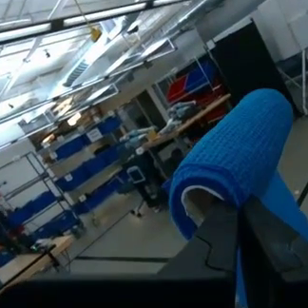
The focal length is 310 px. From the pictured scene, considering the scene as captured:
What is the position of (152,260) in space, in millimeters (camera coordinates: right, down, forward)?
(-1, 1072, 3152)

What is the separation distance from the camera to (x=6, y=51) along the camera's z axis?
436.6 centimetres

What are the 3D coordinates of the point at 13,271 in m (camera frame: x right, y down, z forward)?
(-0.894, 0.767, 2.188)

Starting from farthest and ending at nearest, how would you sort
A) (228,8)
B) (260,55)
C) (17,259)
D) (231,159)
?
1. (228,8)
2. (260,55)
3. (17,259)
4. (231,159)

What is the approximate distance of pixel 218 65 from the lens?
14.821 feet

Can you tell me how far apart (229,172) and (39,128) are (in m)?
5.770

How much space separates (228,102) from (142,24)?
91.37 inches

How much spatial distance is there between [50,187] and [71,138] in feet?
2.874

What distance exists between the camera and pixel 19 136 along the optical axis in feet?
17.653

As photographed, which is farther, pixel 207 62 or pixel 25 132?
pixel 25 132

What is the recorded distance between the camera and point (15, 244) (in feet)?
8.678

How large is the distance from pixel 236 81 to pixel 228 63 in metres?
0.291

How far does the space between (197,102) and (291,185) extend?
2124 millimetres

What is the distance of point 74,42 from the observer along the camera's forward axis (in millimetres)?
5112

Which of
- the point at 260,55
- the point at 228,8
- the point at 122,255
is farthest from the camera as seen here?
the point at 228,8

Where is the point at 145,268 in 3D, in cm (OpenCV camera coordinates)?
(-6.6, 112.2, 306.2)

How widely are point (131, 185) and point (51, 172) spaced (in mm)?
1629

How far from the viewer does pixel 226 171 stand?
0.315ft

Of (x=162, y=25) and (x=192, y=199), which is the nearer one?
(x=192, y=199)

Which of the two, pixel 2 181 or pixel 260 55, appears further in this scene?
pixel 2 181

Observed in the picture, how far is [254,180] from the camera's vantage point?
3.91 inches

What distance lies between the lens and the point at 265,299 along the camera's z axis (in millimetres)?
70

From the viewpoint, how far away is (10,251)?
270.6 centimetres
